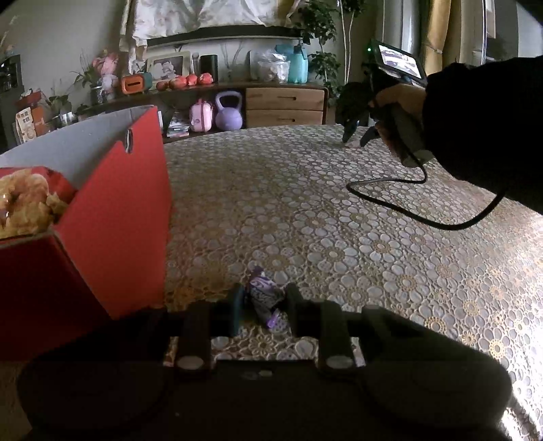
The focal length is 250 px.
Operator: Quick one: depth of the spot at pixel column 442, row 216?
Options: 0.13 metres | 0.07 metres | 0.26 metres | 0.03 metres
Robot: 0.26 metres
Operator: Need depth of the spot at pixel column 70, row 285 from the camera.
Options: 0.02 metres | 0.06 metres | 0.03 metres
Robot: 0.06 metres
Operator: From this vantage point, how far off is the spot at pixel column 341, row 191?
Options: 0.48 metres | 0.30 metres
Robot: 0.30 metres
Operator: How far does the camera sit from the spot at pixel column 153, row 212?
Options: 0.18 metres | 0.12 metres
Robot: 0.18 metres
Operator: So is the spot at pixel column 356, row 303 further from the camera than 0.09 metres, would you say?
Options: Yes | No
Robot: Yes
